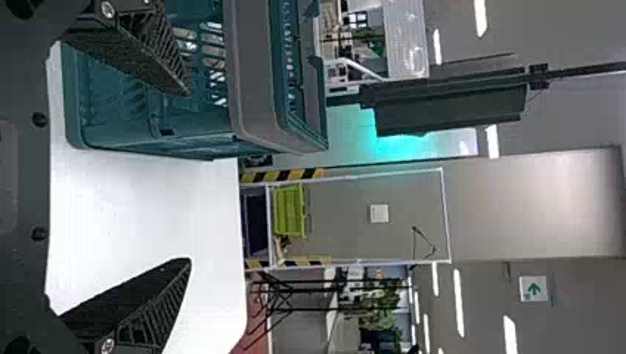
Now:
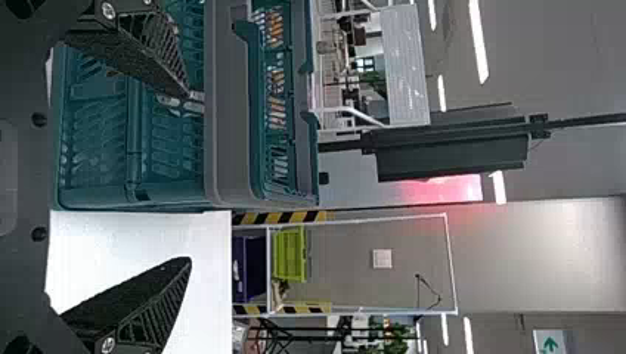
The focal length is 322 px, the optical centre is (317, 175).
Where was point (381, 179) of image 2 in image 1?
[380, 133]
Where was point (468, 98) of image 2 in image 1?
[466, 49]
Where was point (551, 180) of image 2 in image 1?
[544, 135]
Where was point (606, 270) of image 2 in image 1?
[591, 218]
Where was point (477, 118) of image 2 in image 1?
[477, 70]
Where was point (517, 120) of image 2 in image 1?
[517, 71]
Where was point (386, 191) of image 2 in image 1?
[381, 147]
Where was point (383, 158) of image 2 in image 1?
[382, 112]
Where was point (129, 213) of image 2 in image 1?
[147, 156]
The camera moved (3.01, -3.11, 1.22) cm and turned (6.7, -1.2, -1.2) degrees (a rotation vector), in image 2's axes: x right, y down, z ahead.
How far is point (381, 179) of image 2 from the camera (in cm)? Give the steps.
Match in image 1: (380, 133)
Lens distortion: small
Without the rotation = (380, 133) rotated by (-6.7, 1.2, 1.2) degrees = (387, 172)
Shift in y = 172 − 179 = -7 px, too small to triangulate
Depth by eye ≈ 168.1 cm
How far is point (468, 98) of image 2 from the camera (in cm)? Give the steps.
Match in image 1: (466, 49)
Lens distortion: small
Without the rotation = (466, 49) rotated by (-6.7, 1.2, 1.2) degrees = (471, 93)
Shift in y = 93 − 98 = -5 px, too small to triangulate
Depth by eye ≈ 456.5 cm
